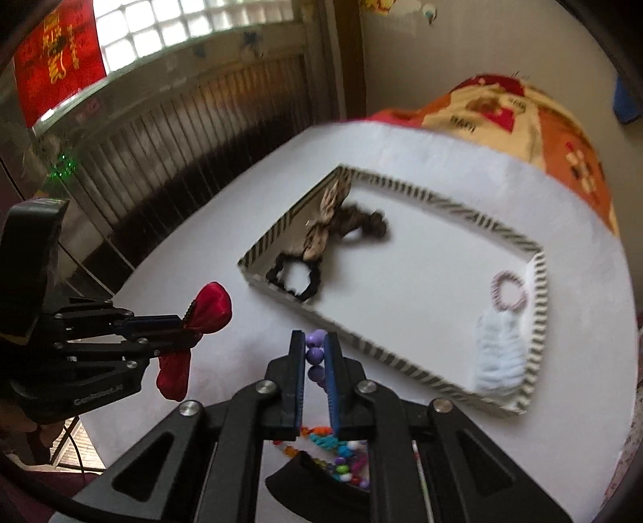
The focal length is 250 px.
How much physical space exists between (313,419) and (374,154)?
1.338ft

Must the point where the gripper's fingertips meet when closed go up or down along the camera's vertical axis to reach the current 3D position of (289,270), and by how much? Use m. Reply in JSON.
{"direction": "up", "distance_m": 0.041}

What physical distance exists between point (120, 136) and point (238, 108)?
0.267m

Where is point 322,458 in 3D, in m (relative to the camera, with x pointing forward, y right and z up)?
(0.169, 0.011, -0.158)

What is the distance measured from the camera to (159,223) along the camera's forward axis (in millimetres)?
434

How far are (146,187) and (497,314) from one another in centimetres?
57.1

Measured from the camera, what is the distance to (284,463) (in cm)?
17.0

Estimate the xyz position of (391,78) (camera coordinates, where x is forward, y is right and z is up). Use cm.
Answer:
(55.8, 25.4, 61.3)

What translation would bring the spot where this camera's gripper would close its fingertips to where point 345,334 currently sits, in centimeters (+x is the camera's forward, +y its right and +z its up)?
(8.2, 3.0, -1.6)

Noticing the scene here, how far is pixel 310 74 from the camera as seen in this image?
51.4 cm

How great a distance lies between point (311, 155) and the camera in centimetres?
43.5

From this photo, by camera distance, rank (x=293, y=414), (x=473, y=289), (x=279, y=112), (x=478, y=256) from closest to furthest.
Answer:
(x=293, y=414)
(x=473, y=289)
(x=478, y=256)
(x=279, y=112)

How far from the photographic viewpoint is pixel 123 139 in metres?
0.286

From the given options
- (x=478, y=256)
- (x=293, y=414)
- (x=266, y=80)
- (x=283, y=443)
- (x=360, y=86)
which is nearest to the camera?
(x=293, y=414)

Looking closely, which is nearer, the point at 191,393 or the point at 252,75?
the point at 191,393

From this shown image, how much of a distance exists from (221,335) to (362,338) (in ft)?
0.495

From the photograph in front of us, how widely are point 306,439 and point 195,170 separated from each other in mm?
510

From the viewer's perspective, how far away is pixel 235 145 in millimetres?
491

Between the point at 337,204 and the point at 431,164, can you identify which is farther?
the point at 431,164

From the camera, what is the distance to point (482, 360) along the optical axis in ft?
0.572

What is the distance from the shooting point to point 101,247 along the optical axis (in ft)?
1.109

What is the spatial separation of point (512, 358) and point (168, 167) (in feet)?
1.940

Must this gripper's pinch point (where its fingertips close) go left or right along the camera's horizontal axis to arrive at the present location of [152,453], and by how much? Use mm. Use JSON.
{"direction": "left", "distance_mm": 42}

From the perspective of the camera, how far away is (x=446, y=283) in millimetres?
251

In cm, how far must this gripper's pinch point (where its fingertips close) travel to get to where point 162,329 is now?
11.6

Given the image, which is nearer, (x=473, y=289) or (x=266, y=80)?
(x=473, y=289)

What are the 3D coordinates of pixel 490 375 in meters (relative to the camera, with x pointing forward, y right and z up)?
(0.161, 0.160, -0.089)
